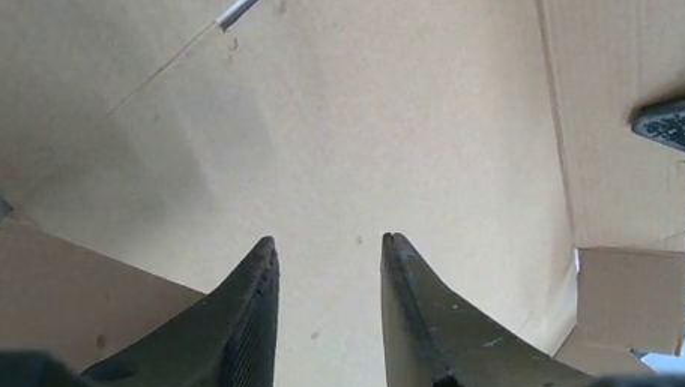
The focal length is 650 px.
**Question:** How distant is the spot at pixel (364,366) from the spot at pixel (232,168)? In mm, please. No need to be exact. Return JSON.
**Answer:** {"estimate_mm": 120}

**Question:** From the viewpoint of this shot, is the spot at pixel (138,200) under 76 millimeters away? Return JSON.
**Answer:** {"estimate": false}

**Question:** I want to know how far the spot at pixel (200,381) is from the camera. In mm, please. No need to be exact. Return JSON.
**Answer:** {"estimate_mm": 69}

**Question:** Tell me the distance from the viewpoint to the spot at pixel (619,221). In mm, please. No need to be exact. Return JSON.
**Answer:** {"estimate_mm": 339}

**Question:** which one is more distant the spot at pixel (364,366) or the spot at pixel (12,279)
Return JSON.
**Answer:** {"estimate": "spot at pixel (364,366)"}

